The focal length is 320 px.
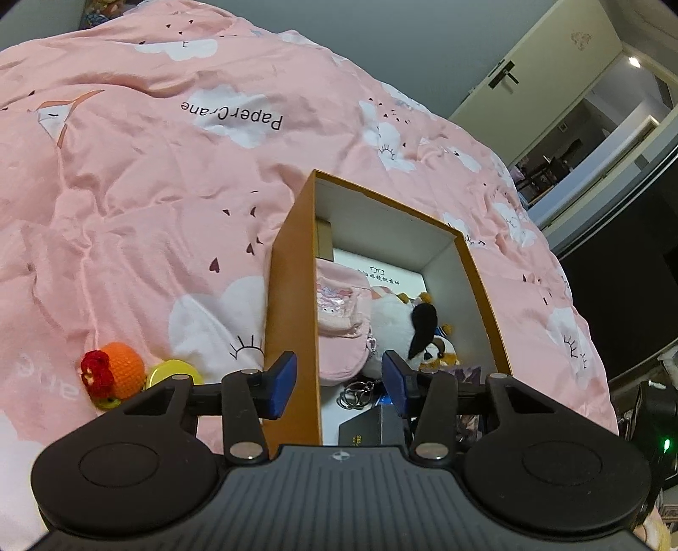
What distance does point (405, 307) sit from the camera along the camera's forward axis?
30.5 centimetres

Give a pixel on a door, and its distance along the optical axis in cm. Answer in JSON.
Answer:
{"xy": [521, 98], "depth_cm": 174.0}

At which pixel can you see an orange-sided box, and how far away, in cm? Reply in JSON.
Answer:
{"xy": [293, 296], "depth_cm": 25.1}

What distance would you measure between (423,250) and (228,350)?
0.915 ft

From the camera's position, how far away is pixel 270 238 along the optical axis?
0.376 m

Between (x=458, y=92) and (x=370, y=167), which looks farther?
(x=458, y=92)

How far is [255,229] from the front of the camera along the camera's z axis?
0.356 metres

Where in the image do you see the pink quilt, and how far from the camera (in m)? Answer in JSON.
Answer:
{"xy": [148, 190], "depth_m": 0.297}

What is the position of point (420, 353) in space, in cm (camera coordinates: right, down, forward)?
(7.9, 6.8, 29.6)

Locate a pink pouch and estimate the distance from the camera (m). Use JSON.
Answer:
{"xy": [339, 313], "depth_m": 0.291}

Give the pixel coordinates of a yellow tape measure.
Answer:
(171, 373)

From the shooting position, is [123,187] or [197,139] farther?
[197,139]

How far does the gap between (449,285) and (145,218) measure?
1.200 feet

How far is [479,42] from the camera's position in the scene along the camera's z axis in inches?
58.09

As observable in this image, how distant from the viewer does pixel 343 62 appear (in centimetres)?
89.7

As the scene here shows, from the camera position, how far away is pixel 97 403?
0.168 meters

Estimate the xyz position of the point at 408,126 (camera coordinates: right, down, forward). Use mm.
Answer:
(177, -400, 725)

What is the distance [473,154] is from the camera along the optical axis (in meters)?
1.109

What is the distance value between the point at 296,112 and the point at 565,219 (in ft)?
6.959

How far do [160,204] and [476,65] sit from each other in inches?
87.54

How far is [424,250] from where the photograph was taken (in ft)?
1.358

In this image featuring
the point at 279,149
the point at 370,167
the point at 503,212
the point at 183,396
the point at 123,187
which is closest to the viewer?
the point at 183,396

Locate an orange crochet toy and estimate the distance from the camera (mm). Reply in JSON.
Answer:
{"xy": [116, 373], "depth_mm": 174}
